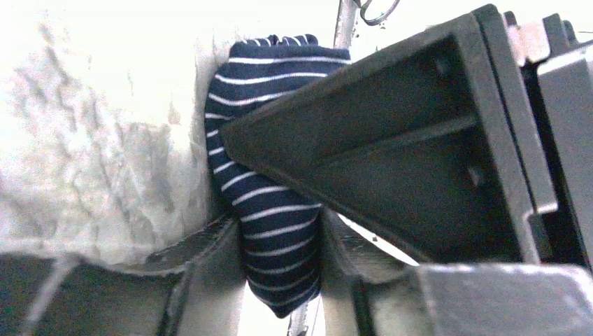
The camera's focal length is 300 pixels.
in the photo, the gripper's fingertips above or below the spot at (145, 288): above
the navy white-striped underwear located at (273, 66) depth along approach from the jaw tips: 0.013 metres
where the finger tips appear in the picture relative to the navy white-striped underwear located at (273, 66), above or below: below
